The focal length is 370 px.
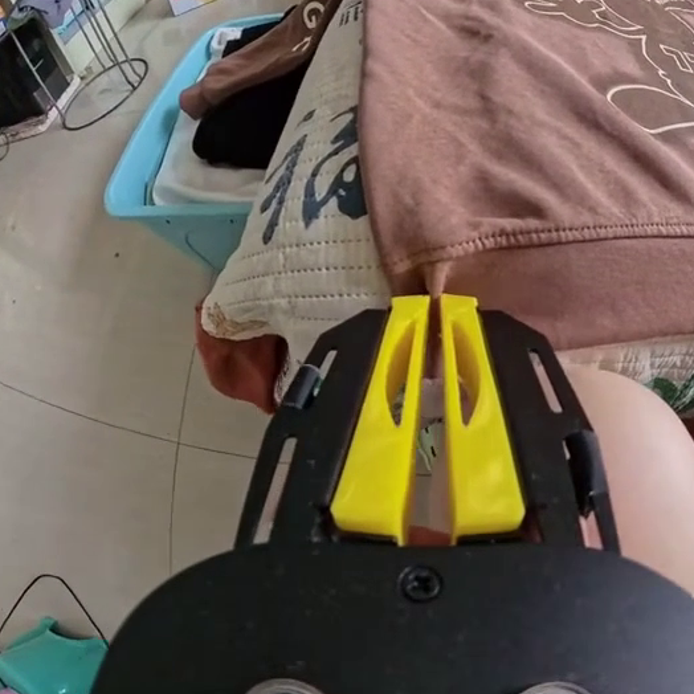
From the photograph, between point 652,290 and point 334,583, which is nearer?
point 334,583

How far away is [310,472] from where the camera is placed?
0.07m

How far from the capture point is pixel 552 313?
20.0cm

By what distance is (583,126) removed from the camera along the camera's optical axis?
0.19 meters

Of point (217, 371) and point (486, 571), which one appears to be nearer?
point (486, 571)

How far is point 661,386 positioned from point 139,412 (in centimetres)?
89.9

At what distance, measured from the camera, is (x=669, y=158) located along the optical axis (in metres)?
0.17

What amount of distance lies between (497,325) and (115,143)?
1439mm

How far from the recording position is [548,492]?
0.201ft

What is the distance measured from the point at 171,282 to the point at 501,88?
82.0cm

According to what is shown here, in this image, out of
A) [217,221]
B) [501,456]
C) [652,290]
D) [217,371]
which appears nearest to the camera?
[501,456]

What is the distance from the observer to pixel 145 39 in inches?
50.68

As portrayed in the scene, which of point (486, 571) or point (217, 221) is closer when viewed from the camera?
point (486, 571)

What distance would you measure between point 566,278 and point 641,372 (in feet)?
0.38

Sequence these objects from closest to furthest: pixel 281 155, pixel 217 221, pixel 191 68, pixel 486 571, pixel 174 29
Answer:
pixel 486 571, pixel 281 155, pixel 217 221, pixel 191 68, pixel 174 29

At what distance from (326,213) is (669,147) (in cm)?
25.4

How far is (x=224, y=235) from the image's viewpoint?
593 mm

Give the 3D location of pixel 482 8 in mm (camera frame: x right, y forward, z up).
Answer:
(120, 257, 341)

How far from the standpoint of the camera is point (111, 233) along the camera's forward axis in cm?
91.7

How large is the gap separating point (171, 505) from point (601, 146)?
0.88 metres

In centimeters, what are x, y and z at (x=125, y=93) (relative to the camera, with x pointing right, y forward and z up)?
(-95.4, 114.9, 93.7)

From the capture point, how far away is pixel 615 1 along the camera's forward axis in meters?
0.25

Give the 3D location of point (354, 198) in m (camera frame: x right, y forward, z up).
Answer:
(0.002, 0.207, 0.086)
